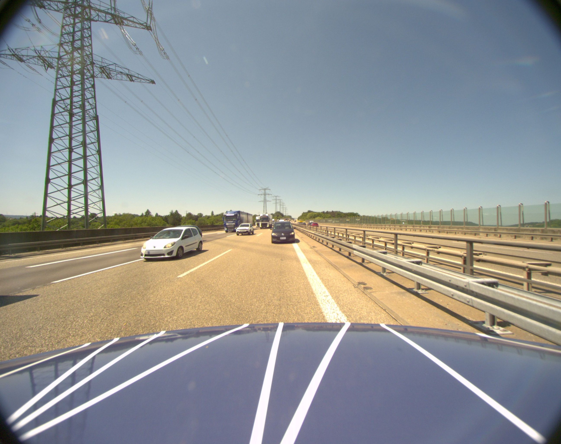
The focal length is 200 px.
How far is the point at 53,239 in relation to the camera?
1420cm

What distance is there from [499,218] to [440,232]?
8239 millimetres

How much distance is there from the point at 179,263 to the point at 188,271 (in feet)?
6.12

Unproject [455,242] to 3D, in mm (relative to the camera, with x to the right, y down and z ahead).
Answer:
(15103, 1554, 17093)

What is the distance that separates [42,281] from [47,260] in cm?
677

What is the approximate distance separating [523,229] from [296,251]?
980 inches

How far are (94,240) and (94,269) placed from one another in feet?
36.8

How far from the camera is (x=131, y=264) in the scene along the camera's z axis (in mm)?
8760

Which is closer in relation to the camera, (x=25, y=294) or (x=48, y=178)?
(x=25, y=294)

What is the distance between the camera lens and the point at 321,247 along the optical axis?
38.4 feet

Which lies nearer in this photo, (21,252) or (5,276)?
(5,276)

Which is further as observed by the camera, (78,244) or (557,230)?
(557,230)

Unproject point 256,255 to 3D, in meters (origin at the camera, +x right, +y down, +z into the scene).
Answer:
(-1.30, 1.62, 10.20)

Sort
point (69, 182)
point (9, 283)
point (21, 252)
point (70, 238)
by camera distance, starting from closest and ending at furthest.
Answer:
point (9, 283) < point (21, 252) < point (70, 238) < point (69, 182)

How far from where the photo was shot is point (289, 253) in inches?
417

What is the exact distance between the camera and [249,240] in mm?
18345

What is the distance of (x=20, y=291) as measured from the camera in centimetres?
544

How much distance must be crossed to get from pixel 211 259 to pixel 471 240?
24.5m

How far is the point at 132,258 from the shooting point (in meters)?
10.5

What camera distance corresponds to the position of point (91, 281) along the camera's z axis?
6.27 m

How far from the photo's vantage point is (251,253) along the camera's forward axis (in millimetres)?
10939

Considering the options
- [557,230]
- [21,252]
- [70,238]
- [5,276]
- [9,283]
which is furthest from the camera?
[557,230]

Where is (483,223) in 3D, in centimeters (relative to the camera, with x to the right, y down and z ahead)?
(2443, -11, 2380)
